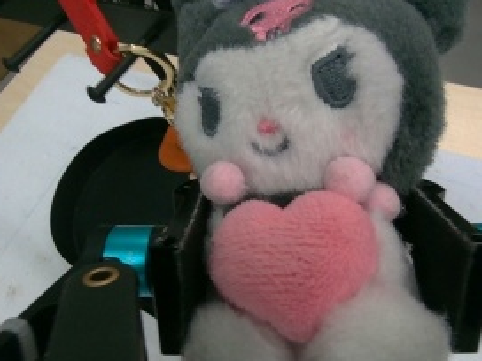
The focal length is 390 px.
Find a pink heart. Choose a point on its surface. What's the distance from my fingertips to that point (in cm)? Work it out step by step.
Where the fingertips would meet: at (294, 213), depth: about 11.2 cm
Pink heart: at (293, 257), depth: about 6.6 cm
Ahead = object depth - fingertip depth = 6.6 - 11.2 = -4.6 cm
Right of the fingertips: about -0.4 cm
Down from the fingertips: about 0.5 cm
Distance = sqrt(ahead^2 + right^2 + down^2) = sqrt((-4.6)^2 + (-0.4)^2 + 0.5^2) = 4.6 cm
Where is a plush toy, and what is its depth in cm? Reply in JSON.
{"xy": [309, 115], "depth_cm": 7.7}
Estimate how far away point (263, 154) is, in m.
0.079
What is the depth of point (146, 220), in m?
0.349
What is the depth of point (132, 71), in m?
0.446
